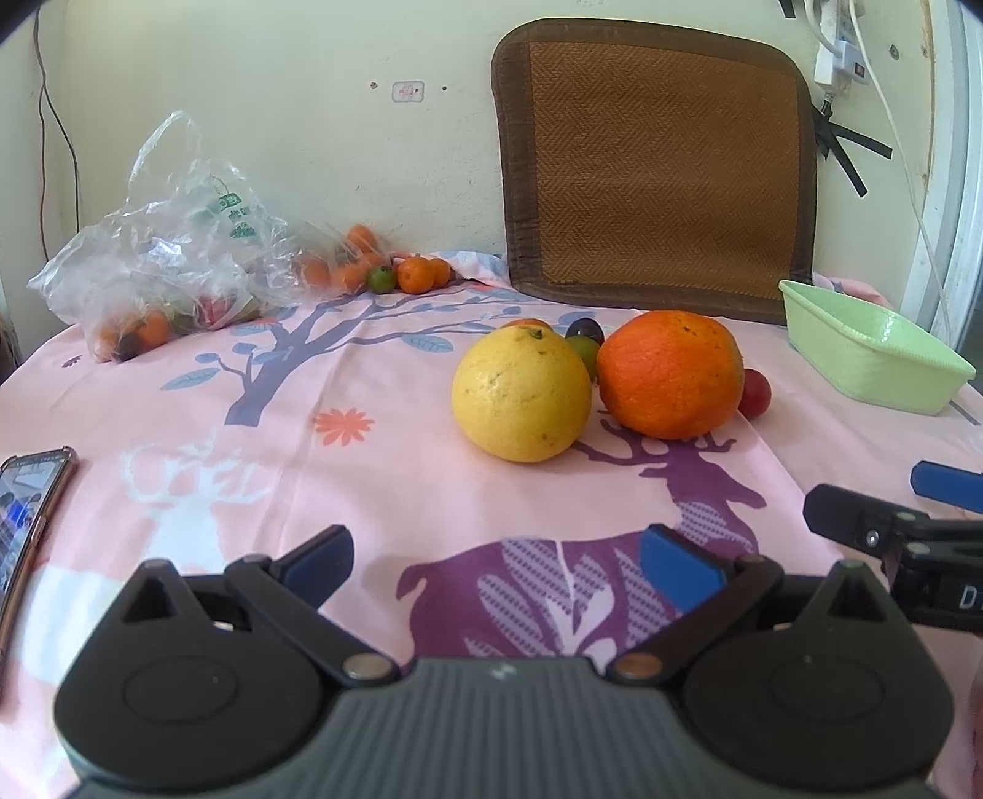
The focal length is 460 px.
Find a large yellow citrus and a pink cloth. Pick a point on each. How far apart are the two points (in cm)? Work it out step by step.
Large yellow citrus: at (520, 392), depth ≈ 18.6 cm
Pink cloth: at (227, 445), depth ≈ 20.8 cm
Gap in the image plane ≈ 15.3 cm
Depth gap = 20.8 - 18.6 = 2.2 cm
Straight-line distance = √(gap in the image plane² + depth gap²) = √(15.3² + 2.2²) = 15.5 cm
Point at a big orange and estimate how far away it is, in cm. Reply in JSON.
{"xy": [670, 370], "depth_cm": 19.3}
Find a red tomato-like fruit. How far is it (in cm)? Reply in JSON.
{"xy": [755, 397], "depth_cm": 23.9}
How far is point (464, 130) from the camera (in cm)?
42.2
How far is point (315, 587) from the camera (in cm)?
11.1
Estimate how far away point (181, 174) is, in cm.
31.4
